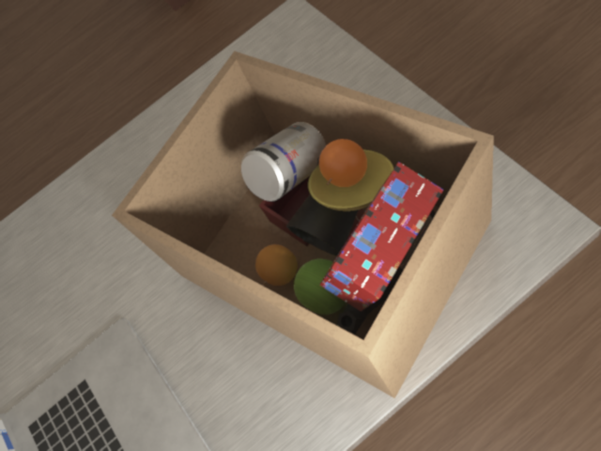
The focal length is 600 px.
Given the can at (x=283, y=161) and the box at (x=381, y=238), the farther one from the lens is the can.
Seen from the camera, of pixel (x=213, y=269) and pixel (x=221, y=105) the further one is pixel (x=221, y=105).
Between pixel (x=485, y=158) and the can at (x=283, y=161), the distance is 25.4 cm.
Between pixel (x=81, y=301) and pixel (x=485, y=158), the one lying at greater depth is pixel (x=81, y=301).
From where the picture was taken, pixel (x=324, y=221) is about 83.3 cm away.
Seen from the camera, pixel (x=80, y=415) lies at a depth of 91.7 cm.
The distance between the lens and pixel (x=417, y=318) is 74.5 cm.
